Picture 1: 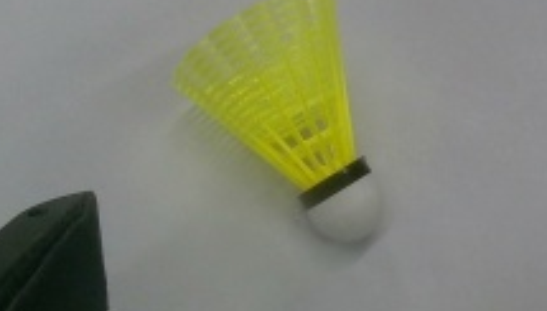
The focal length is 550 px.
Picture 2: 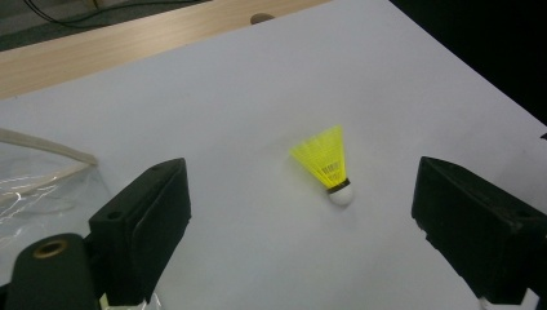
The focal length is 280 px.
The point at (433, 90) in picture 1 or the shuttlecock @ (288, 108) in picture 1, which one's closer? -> the shuttlecock @ (288, 108) in picture 1
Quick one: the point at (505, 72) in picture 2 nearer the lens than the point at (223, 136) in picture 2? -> nope
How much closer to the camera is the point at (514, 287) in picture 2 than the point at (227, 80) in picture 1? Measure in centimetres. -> 11.4 centimetres
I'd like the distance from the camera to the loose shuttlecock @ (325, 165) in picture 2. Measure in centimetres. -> approximately 29.1 centimetres
